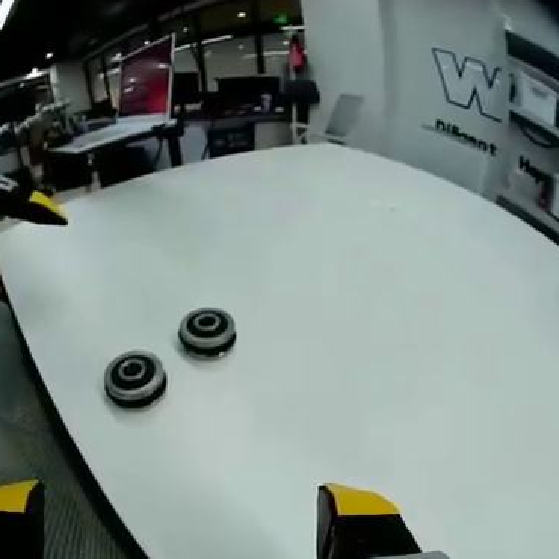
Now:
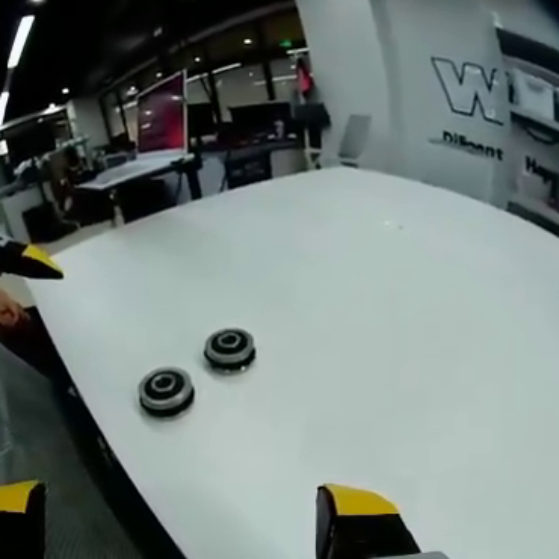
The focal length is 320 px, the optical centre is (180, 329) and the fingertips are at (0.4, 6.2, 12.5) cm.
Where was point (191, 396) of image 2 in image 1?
[163, 384]
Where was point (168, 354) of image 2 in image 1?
[138, 336]
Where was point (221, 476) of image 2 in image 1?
[196, 477]
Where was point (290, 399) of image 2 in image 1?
[273, 390]
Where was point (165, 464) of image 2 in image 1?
[137, 459]
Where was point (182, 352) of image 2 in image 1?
[154, 334]
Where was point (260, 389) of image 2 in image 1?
[239, 376]
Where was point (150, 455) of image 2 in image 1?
[119, 449]
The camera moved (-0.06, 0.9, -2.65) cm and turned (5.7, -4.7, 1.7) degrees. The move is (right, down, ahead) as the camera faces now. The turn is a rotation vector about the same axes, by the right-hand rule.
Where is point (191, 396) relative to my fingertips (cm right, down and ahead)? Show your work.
Same point in image 1: (163, 384)
Lens distortion: small
Without the rotation = (163, 384) rotated by (-5.7, 4.7, -1.7) degrees = (191, 418)
Disparity in y = 418 - 396 = 22 px
Pixels from centre = 418 - 329 = 89 px
Depth = (focal length · move down - pixels from centre · move ahead) / disparity = (320 · 0.9 - 89 · (-2.65)) / 22 = (288 - (-235.85)) / 22 = 523.85 / 22 = 23.8 cm
Right of the camera = (x - centre x) · depth / focal length = (191 - 180) · 23.8 / 320 = 0.8 cm
Down from the camera = (y - centre y) · depth / focal length = (396 - 329) · 23.8 / 320 = 5.0 cm
Offset = (right, down, depth) - fingertips = (0.8, 5.0, 23.8) - (0.4, 6.2, 12.5) = (0.4, -1.2, 11.3) cm
Would the fingertips close on that exact spot? no
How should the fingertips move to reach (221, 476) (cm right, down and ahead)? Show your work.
Same point in image 1: (196, 477)
Lens distortion: significant, but it mostly cancels in the depth
Without the rotation = (196, 477) rotated by (-5.7, 4.7, -1.7) degrees = (229, 518)
Disparity in y = 518 - 476 = 42 px
Pixels from centre = 518 - 329 = 189 px
Depth = (focal length · move down - pixels from centre · move ahead) / disparity = (320 · 0.9 - 189 · (-2.65)) / 42 = (288 - (-500.85)) / 42 = 788.85 / 42 = 18.8 cm
Right of the camera ≈ 2.6 cm
Down from the camera ≈ 9.4 cm
Offset = (right, down, depth) - fingertips = (2.6, 9.4, 18.8) - (0.4, 6.2, 12.5) = (2.2, 3.2, 6.3) cm
Would the fingertips close on that exact spot? no
